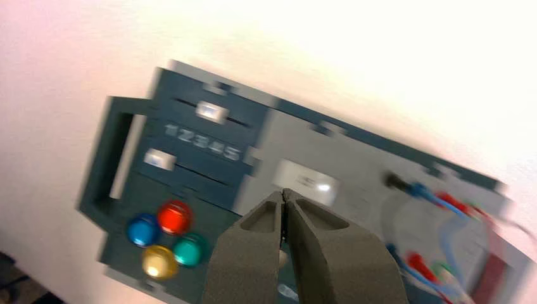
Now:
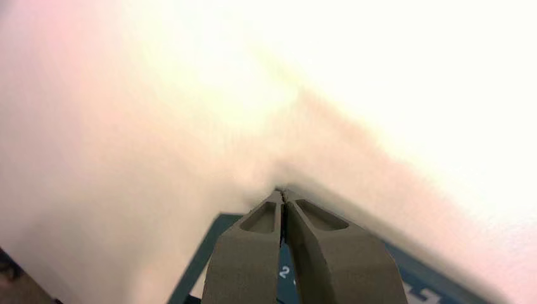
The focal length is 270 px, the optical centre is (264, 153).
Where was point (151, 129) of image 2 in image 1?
[61, 54]
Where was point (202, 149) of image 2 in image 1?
[114, 63]
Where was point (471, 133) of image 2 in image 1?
out of view
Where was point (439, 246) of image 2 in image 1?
[365, 110]
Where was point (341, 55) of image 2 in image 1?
out of view
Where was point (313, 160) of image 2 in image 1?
[223, 49]
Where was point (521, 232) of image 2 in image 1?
[440, 78]
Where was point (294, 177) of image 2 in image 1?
[208, 70]
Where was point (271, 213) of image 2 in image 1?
on the gripper
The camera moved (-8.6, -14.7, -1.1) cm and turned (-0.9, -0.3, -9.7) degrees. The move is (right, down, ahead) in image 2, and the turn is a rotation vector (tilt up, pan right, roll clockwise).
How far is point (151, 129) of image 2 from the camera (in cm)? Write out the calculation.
Match in image 1: (61, 54)
Lens distortion: small
Without the rotation = (61, 54) rotated by (0.9, 0.3, 9.7) degrees = (82, 17)
Parallax in y = 17 - 129 = -112 px
Pixels from centre = 17 - 153 = -136 px
Depth = (focal length · move down - pixels from centre · move ahead) / parallax = (270 · (-14.7) - (-136) · (-1.1)) / (-112) = (-3969 - 149.6) / (-112) = -4118.6 / (-112) = 36.8 cm
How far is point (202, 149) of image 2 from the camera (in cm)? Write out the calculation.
Match in image 1: (114, 63)
Lens distortion: small
Without the rotation = (114, 63) rotated by (0.9, 0.3, 9.7) degrees = (133, 35)
Parallax in y = 35 - 149 = -114 px
Pixels from centre = 35 - 153 = -118 px
Depth = (focal length · move down - pixels from centre · move ahead) / parallax = (270 · (-14.7) - (-118) · (-1.1)) / (-114) = (-3969 - 129.8) / (-114) = -4098.8 / (-114) = 36.0 cm
